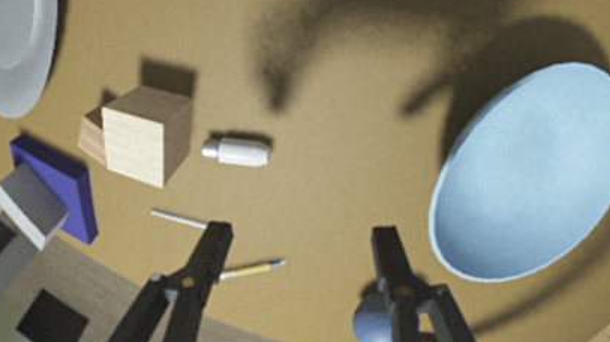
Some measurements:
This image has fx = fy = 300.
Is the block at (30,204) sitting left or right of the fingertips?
left

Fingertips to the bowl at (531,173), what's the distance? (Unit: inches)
approx. 8 inches

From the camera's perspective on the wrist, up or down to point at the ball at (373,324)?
down

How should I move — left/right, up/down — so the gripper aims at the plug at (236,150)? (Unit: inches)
2 inches to the left; 0 inches up

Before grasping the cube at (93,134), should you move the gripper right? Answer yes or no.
no

